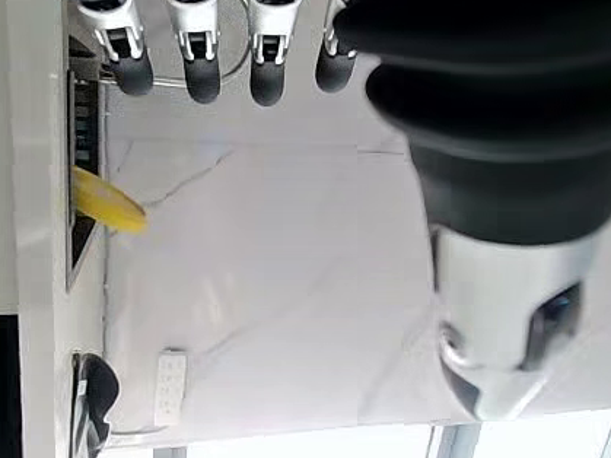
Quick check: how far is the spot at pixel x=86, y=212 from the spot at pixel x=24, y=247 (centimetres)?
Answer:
Roughly 19.8 cm.
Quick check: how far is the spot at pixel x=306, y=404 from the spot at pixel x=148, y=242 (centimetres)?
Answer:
Roughly 65.1 cm.
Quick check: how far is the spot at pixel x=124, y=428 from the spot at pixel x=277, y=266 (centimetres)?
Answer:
Roughly 57.5 cm.
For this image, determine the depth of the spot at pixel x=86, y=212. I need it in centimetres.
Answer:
Roughly 67.3 cm.
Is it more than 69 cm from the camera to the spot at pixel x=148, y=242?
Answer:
Yes.
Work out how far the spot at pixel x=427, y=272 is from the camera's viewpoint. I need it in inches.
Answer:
Roughly 51.2 in.
